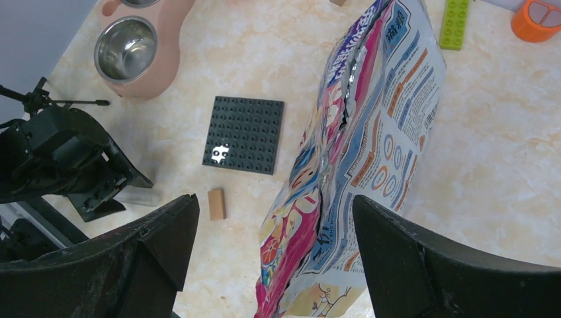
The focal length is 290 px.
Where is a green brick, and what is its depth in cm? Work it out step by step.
Location: (454, 20)
Opposite edges: (443, 22), (465, 26)
Span in the image = sqrt((465 - 443)**2 + (26 - 22)**2) = 22 px
Real span ~ 3.3 cm
Distance = focal length * real span / span in the image = 290 * 3.3 / 22 = 43.5 cm
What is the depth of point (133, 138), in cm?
55.1
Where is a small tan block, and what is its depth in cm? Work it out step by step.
Location: (217, 205)
Opposite edges: (215, 189), (218, 219)
Span in the image = sqrt((218 - 215)**2 + (219 - 189)**2) = 30 px
Real span ~ 5.0 cm
Distance = focal length * real span / span in the image = 290 * 5.0 / 30 = 48.3 cm
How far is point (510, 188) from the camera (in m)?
0.407
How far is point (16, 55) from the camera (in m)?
0.604
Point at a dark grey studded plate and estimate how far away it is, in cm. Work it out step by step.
Location: (244, 129)
Opposite edges: (238, 169), (248, 99)
Span in the image = sqrt((248 - 238)**2 + (169 - 99)**2) = 71 px
Real span ~ 12.5 cm
Distance = focal length * real span / span in the image = 290 * 12.5 / 71 = 51.1 cm
